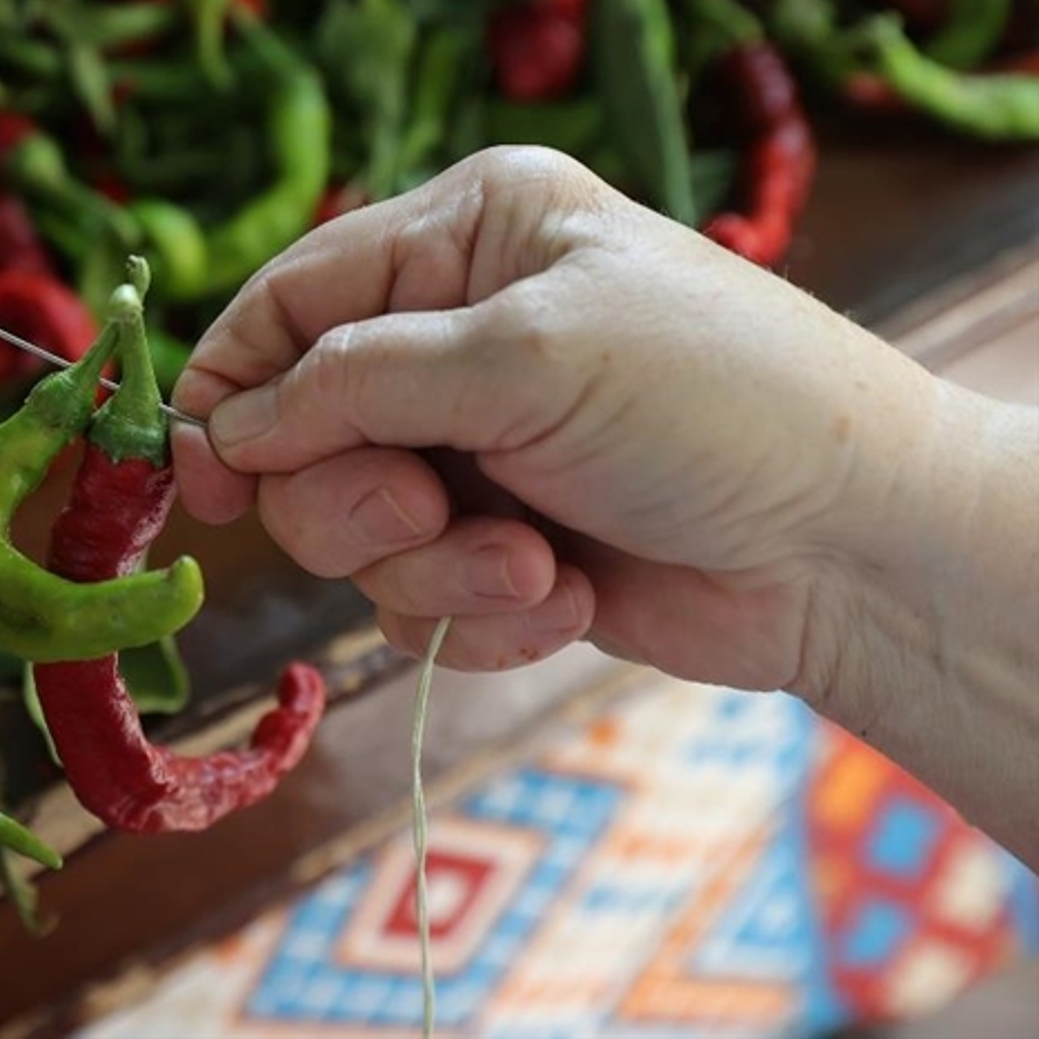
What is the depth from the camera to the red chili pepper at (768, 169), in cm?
106.6
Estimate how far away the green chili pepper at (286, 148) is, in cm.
98.1
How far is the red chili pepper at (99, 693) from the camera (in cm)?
76.2
